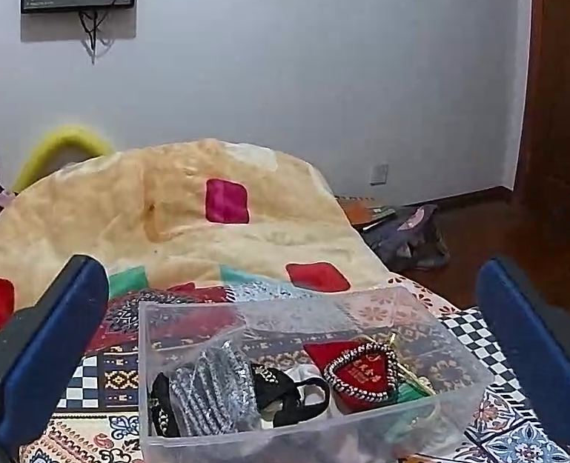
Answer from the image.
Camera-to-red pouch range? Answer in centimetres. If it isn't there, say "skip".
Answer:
33.4
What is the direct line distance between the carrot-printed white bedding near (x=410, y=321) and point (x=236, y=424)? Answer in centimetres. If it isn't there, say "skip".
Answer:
skip
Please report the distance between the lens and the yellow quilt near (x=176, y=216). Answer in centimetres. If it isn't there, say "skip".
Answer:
80.4
